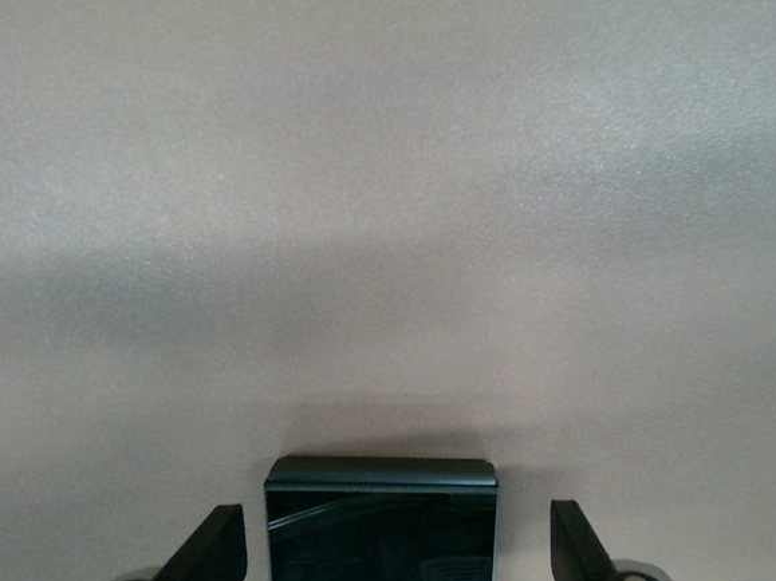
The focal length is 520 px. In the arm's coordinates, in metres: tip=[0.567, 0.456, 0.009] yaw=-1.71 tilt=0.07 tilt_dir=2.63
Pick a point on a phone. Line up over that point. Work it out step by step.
Phone: pixel (382, 548)
Where the gripper would land: (397, 511)
Offset right in the image ≈ -0.005 m
Offset up in the image ≈ -0.011 m
Image right, in the arm's axes = (cos(yaw), sin(yaw)) = (cos(-1.71), sin(-1.71)) = (-0.139, -0.990)
Image up, in the arm's axes = (-sin(yaw), cos(yaw)) = (0.990, -0.139)
Move = offset right · image right + offset up · image up = -0.005 · (-0.139, -0.990) + (-0.011) · (0.990, -0.139) = (-0.010, 0.006) m
Goal = tip + move = (0.567, 0.456) + (-0.010, 0.006) = (0.557, 0.462) m
Length of the move = √((-0.010)² + 0.006²) = 0.012 m
Lined up already (within 0.02 m)? 0.012 < 0.02, so yes
